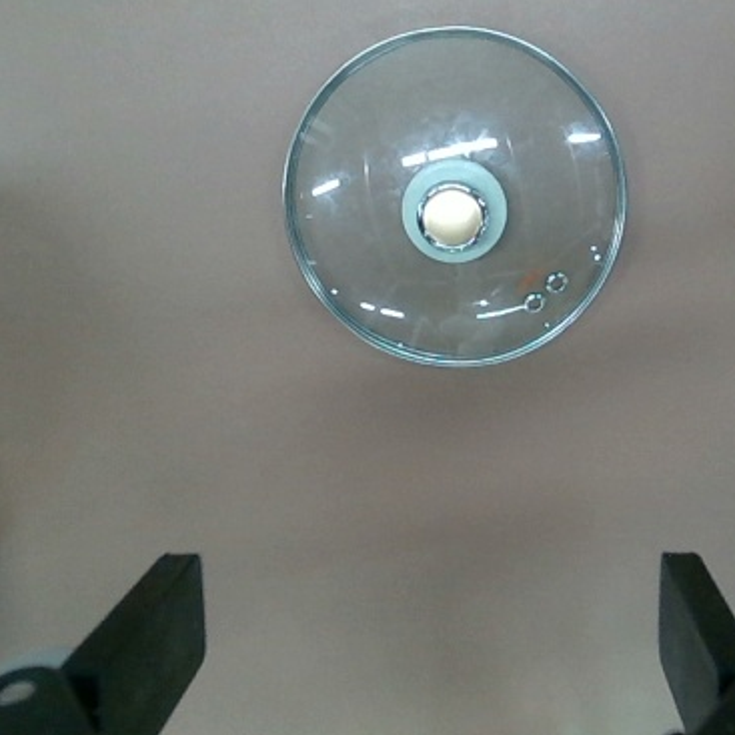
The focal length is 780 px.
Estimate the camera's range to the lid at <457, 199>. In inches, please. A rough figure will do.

Roughly 20 in.

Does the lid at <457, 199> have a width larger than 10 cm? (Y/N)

Y.

